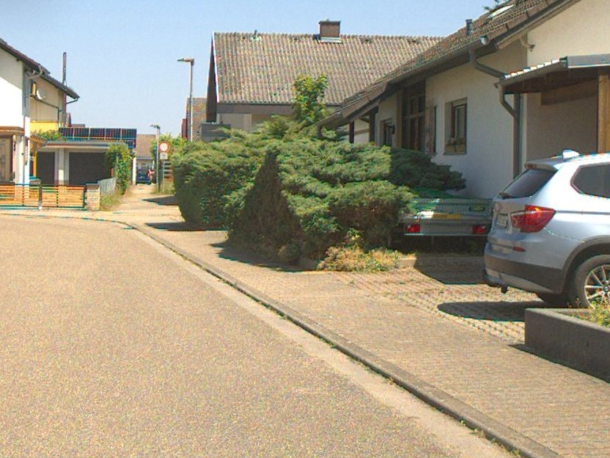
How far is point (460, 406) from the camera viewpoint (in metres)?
8.14

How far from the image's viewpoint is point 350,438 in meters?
7.16

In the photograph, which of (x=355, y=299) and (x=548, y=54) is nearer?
(x=355, y=299)

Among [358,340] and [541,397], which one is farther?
[358,340]

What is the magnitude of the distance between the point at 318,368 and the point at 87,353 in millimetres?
1941

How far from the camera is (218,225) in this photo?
29.5 m

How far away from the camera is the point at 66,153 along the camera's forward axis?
2581 inches

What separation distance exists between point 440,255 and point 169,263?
14.9 ft

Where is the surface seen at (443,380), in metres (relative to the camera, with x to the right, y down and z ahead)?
(1.03, 1.08, 9.04)

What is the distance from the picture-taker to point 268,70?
1936 inches

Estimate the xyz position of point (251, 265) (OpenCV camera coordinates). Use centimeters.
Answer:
(-88, 57, 1959)

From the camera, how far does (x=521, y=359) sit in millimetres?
10056

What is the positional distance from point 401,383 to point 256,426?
2.17 meters

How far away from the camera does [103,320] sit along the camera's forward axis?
39.6ft

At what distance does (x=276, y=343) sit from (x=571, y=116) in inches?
368

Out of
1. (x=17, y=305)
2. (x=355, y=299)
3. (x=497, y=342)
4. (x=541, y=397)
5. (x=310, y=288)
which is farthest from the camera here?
(x=310, y=288)

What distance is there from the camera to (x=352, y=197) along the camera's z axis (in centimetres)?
1818

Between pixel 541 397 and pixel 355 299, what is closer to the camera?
pixel 541 397

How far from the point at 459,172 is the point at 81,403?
14.7 metres

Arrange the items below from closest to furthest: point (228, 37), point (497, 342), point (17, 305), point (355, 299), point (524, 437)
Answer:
point (524, 437) < point (497, 342) < point (17, 305) < point (355, 299) < point (228, 37)

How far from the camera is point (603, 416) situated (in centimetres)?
792

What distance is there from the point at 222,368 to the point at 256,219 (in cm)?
1337

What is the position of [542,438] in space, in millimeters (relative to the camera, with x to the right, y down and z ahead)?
(1401, 1175, 7209)
